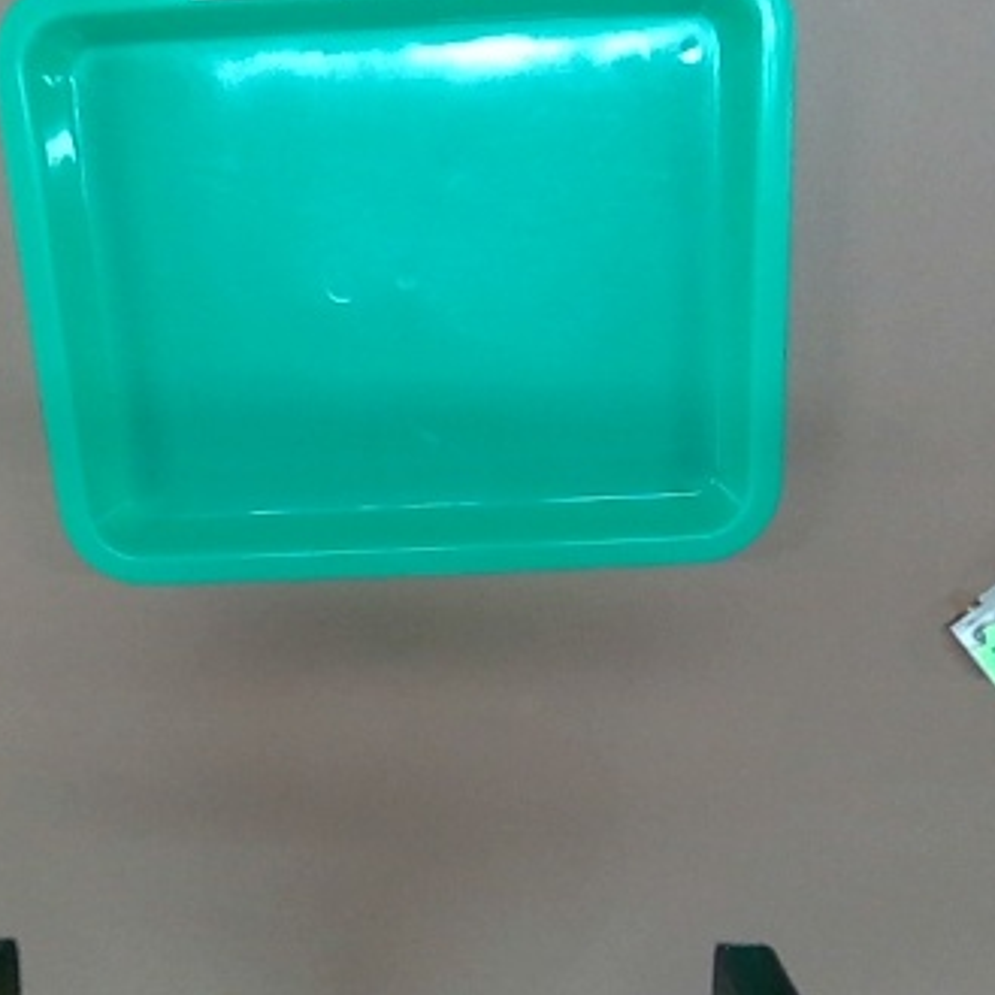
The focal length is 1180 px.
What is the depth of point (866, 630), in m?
0.583
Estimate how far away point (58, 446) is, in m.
0.533
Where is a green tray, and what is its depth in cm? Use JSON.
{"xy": [406, 243], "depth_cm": 53.0}
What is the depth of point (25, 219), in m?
0.504
